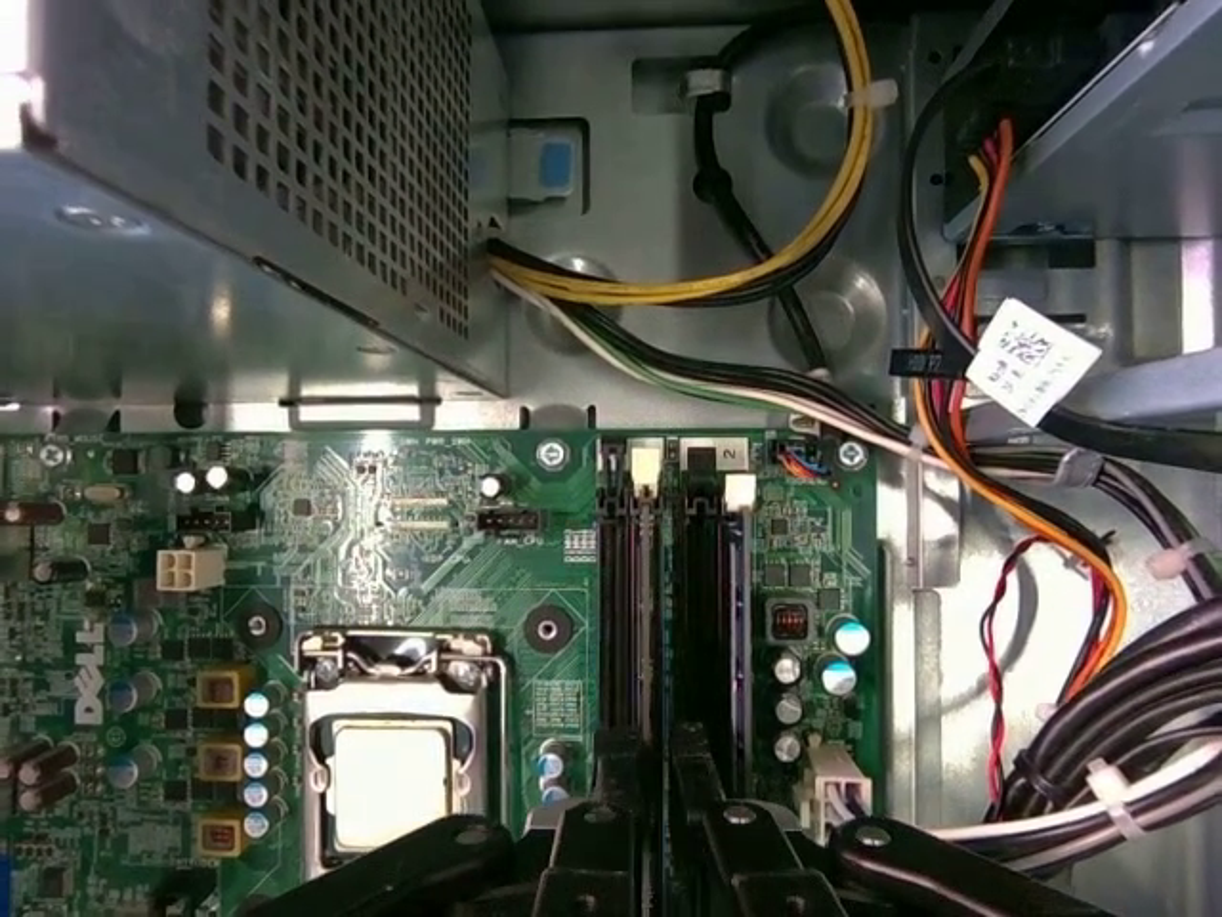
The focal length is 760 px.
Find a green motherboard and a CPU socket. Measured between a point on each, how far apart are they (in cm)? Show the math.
Green motherboard: pixel (197, 583), depth ≈ 18.4 cm
CPU socket: pixel (405, 705), depth ≈ 18.5 cm
Gap in the image plane ≈ 5.9 cm
Depth gap = 18.5 − 18.4 = 0.1 cm
Total distance = √(gap in the image plane² + depth gap²) = √(5.9² + 0.1²) = 5.9 cm
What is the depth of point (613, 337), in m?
0.180
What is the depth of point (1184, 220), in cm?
17.1
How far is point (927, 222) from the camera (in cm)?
18.7
